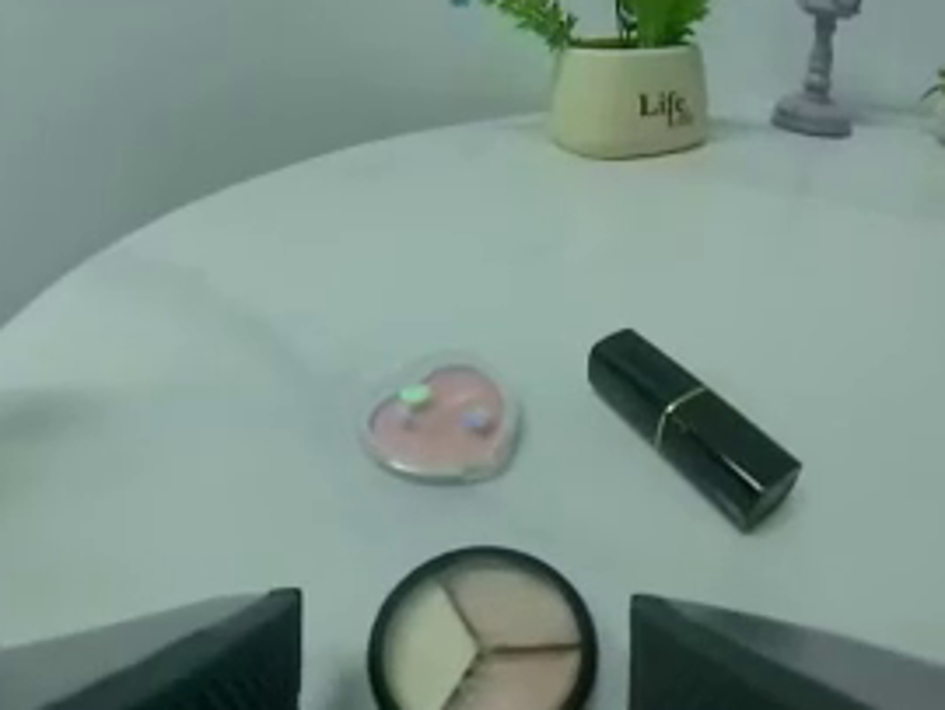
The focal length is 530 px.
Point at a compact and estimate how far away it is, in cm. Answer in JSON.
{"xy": [481, 655], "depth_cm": 10.3}
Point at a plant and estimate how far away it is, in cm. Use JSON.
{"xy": [638, 29], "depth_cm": 35.2}
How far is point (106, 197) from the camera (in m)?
0.618
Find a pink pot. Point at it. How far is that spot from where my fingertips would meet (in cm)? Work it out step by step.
Where the fingertips would meet: pixel (432, 591), depth: about 10.7 cm
Pink pot: pixel (442, 424), depth: about 17.6 cm
Ahead = object depth - fingertip depth = 17.6 - 10.7 = 6.9 cm
Right of the fingertips: about -0.1 cm
Down from the fingertips: about -2.5 cm
Straight-line distance = sqrt(ahead^2 + right^2 + down^2) = sqrt(6.9^2 + (-0.1)^2 + (-2.5)^2) = 7.3 cm
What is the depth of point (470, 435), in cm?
17.1
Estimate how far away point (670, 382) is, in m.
0.157
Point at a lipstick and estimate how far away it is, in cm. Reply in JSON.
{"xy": [691, 424], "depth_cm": 14.5}
